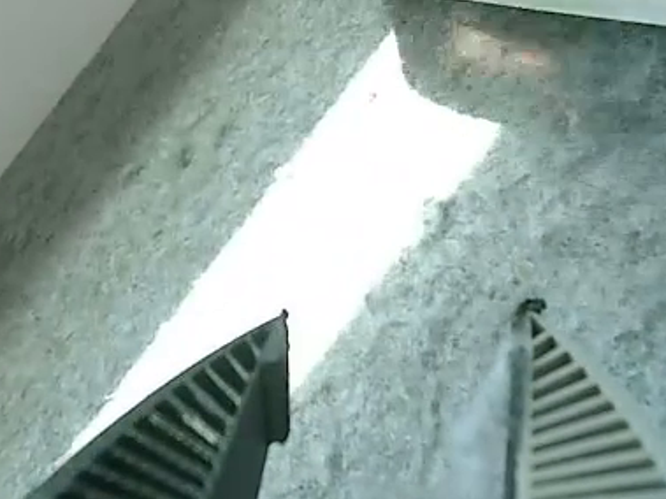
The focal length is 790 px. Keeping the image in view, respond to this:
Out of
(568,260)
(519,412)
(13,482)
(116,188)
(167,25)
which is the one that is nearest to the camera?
(519,412)

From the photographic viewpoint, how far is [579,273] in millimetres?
214

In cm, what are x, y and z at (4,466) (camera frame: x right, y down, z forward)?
(-13.1, 8.6, 31.8)

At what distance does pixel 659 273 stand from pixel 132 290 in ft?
0.67

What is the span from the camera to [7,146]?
436 mm

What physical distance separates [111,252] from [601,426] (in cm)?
28.0

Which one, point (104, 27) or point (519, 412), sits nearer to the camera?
point (519, 412)

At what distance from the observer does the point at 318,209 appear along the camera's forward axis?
28.2cm

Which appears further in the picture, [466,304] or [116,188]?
[116,188]

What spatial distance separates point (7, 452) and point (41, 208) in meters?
0.13

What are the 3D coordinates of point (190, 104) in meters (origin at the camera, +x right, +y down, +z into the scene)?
(-0.065, -0.067, 0.361)

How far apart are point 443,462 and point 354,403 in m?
0.04

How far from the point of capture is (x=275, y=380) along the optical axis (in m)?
0.12

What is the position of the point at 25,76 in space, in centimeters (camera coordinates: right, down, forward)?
(-16.8, -9.4, 42.6)

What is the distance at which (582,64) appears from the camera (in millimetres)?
244

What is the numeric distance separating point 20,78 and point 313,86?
198 millimetres

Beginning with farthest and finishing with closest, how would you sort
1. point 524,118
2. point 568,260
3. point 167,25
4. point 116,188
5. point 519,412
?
point 167,25 → point 116,188 → point 524,118 → point 568,260 → point 519,412

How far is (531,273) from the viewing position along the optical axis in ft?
0.73

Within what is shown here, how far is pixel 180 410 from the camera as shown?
0.351 ft

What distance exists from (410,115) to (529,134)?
0.05 m

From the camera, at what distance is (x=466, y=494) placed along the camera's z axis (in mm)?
204

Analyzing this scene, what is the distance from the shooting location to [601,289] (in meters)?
0.21

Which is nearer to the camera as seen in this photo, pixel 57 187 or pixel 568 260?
pixel 568 260
